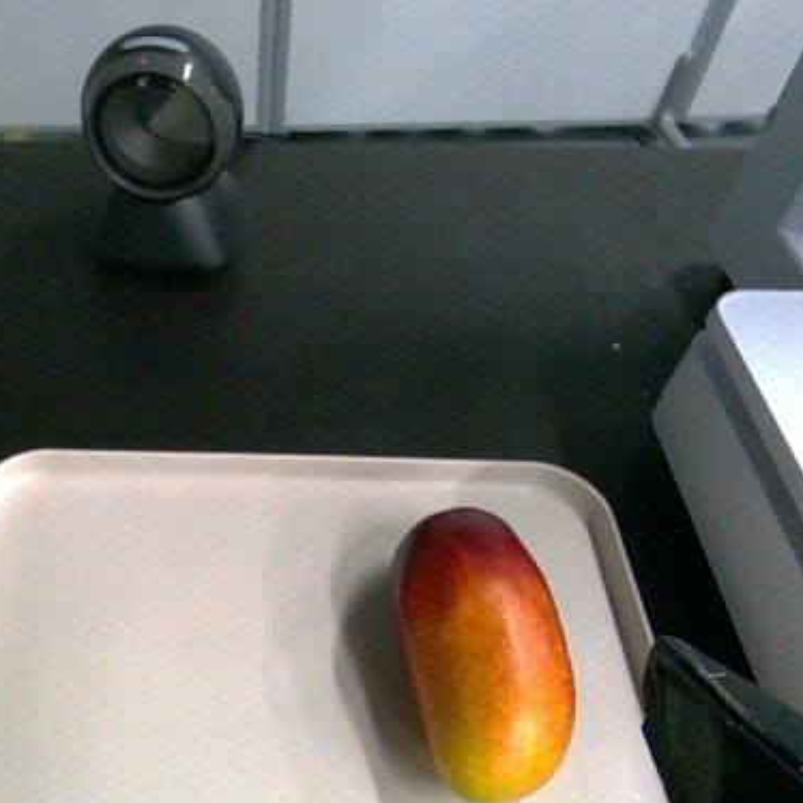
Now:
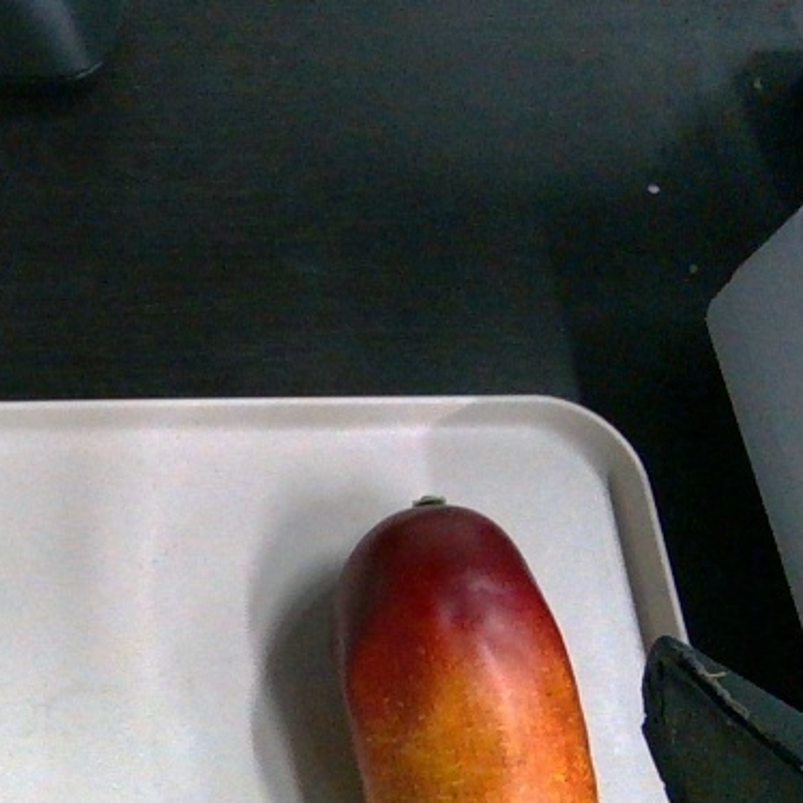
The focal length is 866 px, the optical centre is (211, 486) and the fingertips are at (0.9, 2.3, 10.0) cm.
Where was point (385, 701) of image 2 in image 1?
[426, 607]
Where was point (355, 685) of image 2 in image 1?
[406, 600]
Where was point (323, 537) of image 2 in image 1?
[383, 549]
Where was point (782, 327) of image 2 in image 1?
[694, 414]
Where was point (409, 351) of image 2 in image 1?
[442, 438]
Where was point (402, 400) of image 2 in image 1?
[439, 461]
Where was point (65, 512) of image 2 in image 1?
[202, 523]
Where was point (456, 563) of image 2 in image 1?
[474, 531]
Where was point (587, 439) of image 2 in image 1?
[570, 494]
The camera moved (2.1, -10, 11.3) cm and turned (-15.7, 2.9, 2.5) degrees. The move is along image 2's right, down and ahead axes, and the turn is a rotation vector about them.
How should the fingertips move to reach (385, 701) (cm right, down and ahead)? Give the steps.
Match in image 1: (426, 607)
Lens distortion: small
Corrected for the turn = (426, 607) rotated by (15.7, -2.9, -2.5) degrees = (380, 360)
Shift in y = 360 - 701 = -341 px
Pixels from centre = 360 - 486 = -126 px
Depth = (focal length * move down - pixels from centre * move ahead) / shift = (866 * (-10) - (-126) * 11.3) / (-341) = (-8660 - (-1423.8)) / (-341) = -7236.2 / (-341) = 21.2 cm
Right of the camera = (x - centre x) * depth / focal length = (385 - 211) * 21.2 / 866 = 4.3 cm
Down from the camera = (y - centre y) * depth / focal length = (701 - 486) * 21.2 / 866 = 5.3 cm
From the fingertips = (right, down, depth) - fingertips = (4.3, 5.3, 21.2) - (0.9, 2.3, 10.0) = (3.4, 3.0, 11.2) cm
Between the fingers? no
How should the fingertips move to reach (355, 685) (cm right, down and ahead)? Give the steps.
Match in image 1: (406, 600)
Lens distortion: small
Corrected for the turn = (406, 600) rotated by (15.7, -2.9, -2.5) degrees = (360, 354)
Shift in y = 354 - 685 = -331 px
Pixels from centre = 354 - 486 = -132 px
Depth = (focal length * move down - pixels from centre * move ahead) / shift = (866 * (-10) - (-132) * 11.3) / (-331) = (-8660 - (-1491.6)) / (-331) = -7168.4 / (-331) = 21.7 cm
Right of the camera = (x - centre x) * depth / focal length = (355 - 211) * 21.7 / 866 = 3.6 cm
Down from the camera = (y - centre y) * depth / focal length = (685 - 486) * 21.7 / 866 = 5.0 cm
From the fingertips = (right, down, depth) - fingertips = (3.6, 5.0, 21.7) - (0.9, 2.3, 10.0) = (2.7, 2.7, 11.7) cm
Between the fingers? no
